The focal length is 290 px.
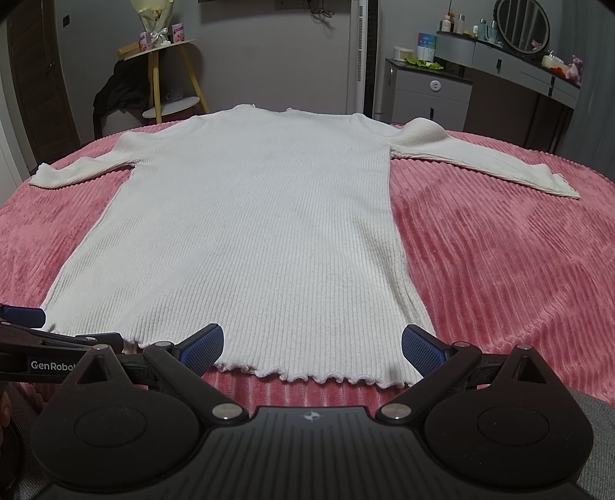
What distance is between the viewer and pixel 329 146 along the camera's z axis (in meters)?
0.386

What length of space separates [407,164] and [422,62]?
49.69 inches

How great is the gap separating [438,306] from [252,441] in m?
0.199

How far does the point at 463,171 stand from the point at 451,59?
1.215m

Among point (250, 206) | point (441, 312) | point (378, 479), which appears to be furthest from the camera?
point (250, 206)

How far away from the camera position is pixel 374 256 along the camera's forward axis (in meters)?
0.238

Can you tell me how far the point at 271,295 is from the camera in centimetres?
21.3

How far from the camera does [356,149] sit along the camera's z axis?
0.377 metres

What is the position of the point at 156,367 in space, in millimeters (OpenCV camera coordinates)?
(-45, 31, 70)

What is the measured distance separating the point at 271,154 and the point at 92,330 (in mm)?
306

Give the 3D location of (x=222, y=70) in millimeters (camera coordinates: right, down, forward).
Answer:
(-587, -1225, 1512)

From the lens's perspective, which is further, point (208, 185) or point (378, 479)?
point (208, 185)

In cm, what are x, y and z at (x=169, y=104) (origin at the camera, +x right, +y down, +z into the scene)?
(-91.8, -99.1, 147.4)

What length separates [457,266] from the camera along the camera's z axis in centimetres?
23.9

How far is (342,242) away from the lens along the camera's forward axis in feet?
0.827

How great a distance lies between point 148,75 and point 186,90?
30.0cm

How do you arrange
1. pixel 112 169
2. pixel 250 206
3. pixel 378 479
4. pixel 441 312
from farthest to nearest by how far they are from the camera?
pixel 112 169
pixel 250 206
pixel 441 312
pixel 378 479

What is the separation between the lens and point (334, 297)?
213 millimetres

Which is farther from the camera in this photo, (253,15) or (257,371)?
(253,15)

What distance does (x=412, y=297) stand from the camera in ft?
0.660

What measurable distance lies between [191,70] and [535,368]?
6.537ft

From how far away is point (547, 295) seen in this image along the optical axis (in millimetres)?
215

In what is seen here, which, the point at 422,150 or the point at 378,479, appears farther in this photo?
the point at 422,150
